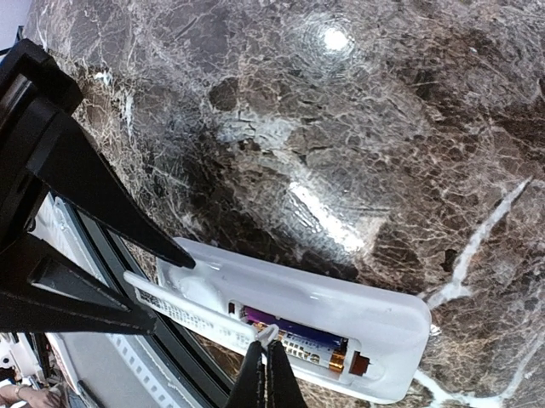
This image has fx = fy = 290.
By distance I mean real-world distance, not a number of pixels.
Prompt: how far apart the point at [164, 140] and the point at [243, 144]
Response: approx 0.052 meters

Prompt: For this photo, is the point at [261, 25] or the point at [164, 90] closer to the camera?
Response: I'd say the point at [261, 25].

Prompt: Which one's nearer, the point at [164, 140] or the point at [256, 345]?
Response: Should be the point at [256, 345].

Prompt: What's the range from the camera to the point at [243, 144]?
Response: Close to 0.124 meters.

